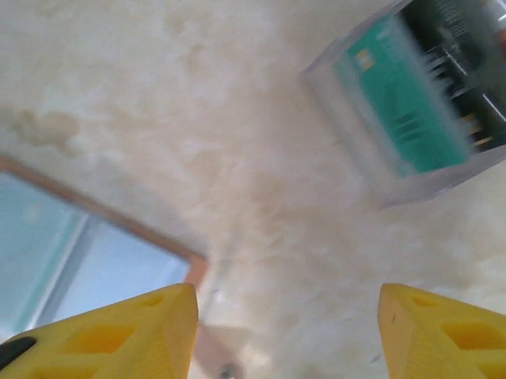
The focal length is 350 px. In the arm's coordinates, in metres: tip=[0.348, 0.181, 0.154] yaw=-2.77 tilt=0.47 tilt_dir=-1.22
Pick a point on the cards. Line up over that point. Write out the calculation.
Cards: pixel (447, 75)
Going straight down, the gripper lands at: (285, 225)
Gap right in the picture ≈ 0.089 m
Gap up in the picture ≈ 0.088 m
Picture right, in the arm's axes = (cos(yaw), sin(yaw)) = (cos(-2.77), sin(-2.77)) = (-0.932, -0.363)
Picture up, in the arm's axes = (-sin(yaw), cos(yaw)) = (0.363, -0.932)
Move = gap right × picture right + gap up × picture up = 0.089 × (-0.932, -0.363) + 0.088 × (0.363, -0.932) = (-0.051, -0.114) m
Target = tip + move = (0.348, 0.181) + (-0.051, -0.114) = (0.297, 0.067) m
Distance to move = √((-0.051)² + (-0.114)²) = 0.125 m
Lined up before moving (within 0.02 m)? 0.125 ≥ 0.02, so no
